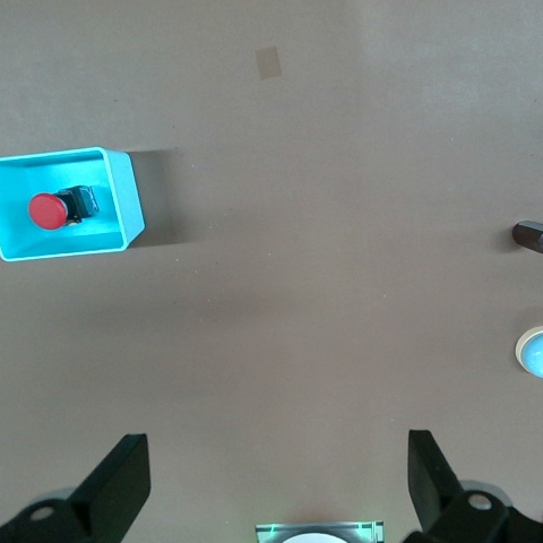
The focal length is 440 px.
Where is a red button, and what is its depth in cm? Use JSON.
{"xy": [48, 209], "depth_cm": 44.9}
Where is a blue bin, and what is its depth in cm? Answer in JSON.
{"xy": [9, 180], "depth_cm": 48.2}
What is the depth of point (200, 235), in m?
0.532
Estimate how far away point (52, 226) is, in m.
0.455
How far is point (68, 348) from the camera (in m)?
0.586
